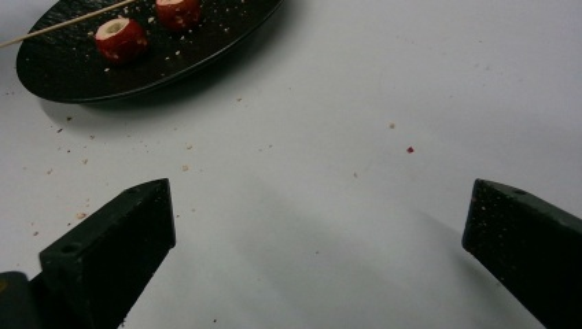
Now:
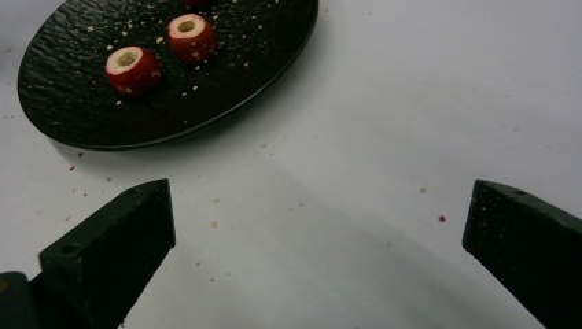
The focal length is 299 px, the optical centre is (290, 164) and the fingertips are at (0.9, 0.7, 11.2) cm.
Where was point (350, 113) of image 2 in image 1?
[325, 66]
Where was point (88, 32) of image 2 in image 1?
[87, 18]
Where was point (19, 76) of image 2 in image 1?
[19, 52]
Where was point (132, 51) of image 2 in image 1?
[121, 22]
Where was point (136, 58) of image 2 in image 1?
[123, 26]
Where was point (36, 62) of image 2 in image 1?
[37, 41]
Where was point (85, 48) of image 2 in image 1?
[83, 31]
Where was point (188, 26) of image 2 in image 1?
out of view
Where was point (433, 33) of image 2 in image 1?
out of view
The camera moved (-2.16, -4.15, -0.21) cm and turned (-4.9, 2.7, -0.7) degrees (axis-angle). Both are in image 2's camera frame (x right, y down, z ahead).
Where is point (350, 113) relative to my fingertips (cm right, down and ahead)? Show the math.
Match in image 1: (325, 66)
Lens distortion: small
Without the rotation = (325, 66) rotated by (4.9, -2.7, 0.7) degrees = (313, 38)
Shift in y = 38 − 113 = -75 px
Pixels from centre = 38 − 164 = -126 px
Depth = (focal length × move down − pixels from centre × move ahead) ÷ shift = (299 × (-4.15) − (-126) × (-0.21)) ÷ (-75) = (-1240.85 − 26.46) ÷ (-75) = -1267.31 ÷ (-75) = 16.9 cm
Right of the camera = (x − centre x) × depth ÷ focal length = (350 − 290) × 16.9 ÷ 299 = 3.4 cm
Down from the camera = (y − centre y) × depth ÷ focal length = (113 − 164) × 16.9 ÷ 299 = -2.9 cm
Offset = (right, down, depth) − fingertips = (3.4, -2.9, 16.9) − (0.9, 0.7, 11.2) = (2.5, -3.6, 5.7) cm
Between the fingers? no
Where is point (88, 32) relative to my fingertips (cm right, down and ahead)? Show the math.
Match in image 1: (87, 18)
Lens distortion: small
Without the rotation = (87, 18) rotated by (4.9, -2.7, 0.7) degrees = (57, -24)
Shift in y = -24 − 32 = -56 px
Pixels from centre = -24 − 164 = -188 px
Depth = (focal length × move down − pixels from centre × move ahead) ÷ shift = (299 × (-4.15) − (-188) × (-0.21)) ÷ (-56) = (-1240.85 − 39.48) ÷ (-56) = -1280.33 ÷ (-56) = 22.9 cm
Right of the camera ≈ -15.6 cm
Down from the camera ≈ -10.2 cm
Offset = (right, down, depth) − fingertips = (-15.6, -10.2, 22.9) − (0.9, 0.7, 11.2) = (-16.5, -10.9, 11.7) cm
Between the fingers? no
